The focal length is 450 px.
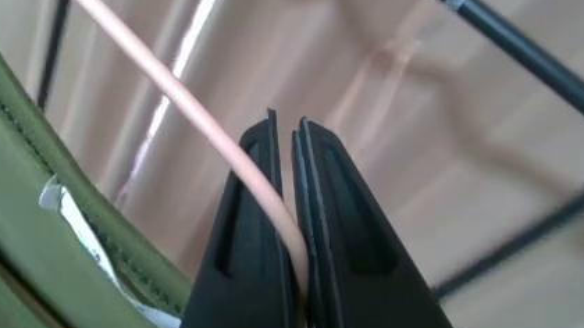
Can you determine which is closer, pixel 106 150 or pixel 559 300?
pixel 559 300

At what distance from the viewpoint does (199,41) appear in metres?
0.779

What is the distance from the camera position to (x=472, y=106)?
25.22 inches

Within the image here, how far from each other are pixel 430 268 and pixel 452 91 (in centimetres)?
32.1

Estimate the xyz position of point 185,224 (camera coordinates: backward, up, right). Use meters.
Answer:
(-1.085, -0.146, -0.258)

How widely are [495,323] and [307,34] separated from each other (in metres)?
0.572

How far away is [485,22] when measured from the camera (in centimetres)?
41.4

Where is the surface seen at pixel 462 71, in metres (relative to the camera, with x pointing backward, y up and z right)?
(-0.627, 0.125, 0.229)

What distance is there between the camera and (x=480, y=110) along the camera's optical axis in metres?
0.637

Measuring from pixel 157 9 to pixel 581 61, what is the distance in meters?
0.636

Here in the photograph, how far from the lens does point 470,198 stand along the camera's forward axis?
693 millimetres

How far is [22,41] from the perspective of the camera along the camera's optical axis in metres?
1.021

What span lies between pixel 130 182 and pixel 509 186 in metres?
0.843

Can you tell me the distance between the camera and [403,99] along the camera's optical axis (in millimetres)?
679

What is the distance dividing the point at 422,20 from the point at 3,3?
0.931 m

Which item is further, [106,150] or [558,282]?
[106,150]

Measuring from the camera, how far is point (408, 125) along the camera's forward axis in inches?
27.44

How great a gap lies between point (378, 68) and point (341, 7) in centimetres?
10.3

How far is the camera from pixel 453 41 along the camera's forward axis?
24.03 inches

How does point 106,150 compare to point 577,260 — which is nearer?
point 577,260

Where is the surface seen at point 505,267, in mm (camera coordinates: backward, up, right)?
(-730, -160, 329)
